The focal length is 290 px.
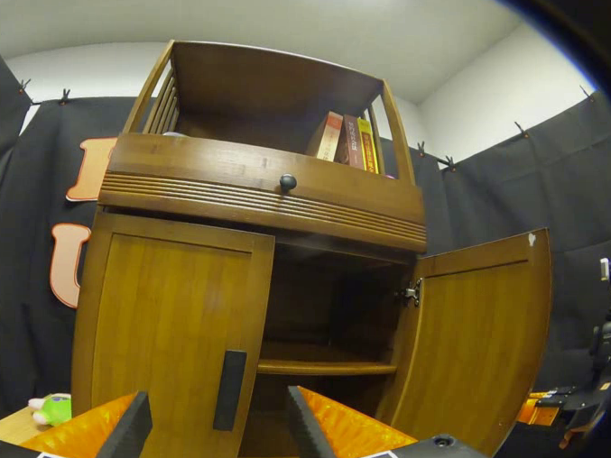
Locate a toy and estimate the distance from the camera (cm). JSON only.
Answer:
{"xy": [53, 408], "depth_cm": 35.2}

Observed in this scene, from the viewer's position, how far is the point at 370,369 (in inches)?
17.74

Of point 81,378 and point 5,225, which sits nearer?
point 81,378

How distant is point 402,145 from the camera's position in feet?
2.080

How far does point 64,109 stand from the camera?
90.4cm

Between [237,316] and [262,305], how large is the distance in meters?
0.041

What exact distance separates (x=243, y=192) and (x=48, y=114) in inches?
50.74

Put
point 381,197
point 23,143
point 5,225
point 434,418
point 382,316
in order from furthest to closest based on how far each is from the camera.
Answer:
point 23,143 → point 5,225 → point 382,316 → point 381,197 → point 434,418

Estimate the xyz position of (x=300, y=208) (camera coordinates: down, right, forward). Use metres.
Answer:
(-0.036, -0.006, 0.457)

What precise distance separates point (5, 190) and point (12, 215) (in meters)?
0.144

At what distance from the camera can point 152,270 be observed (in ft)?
1.216

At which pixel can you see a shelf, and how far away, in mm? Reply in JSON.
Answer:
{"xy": [326, 367], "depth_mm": 435}

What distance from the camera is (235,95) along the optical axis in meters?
0.821

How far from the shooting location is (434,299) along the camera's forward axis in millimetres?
450

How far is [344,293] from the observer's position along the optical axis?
2.564 feet

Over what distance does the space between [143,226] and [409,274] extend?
1.561 ft

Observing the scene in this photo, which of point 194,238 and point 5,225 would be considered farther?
point 5,225

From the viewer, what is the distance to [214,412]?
311 millimetres

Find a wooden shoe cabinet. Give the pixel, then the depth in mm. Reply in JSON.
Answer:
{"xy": [262, 196], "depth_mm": 442}

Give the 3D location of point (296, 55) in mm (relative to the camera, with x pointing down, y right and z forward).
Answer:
(-537, 21, 660)
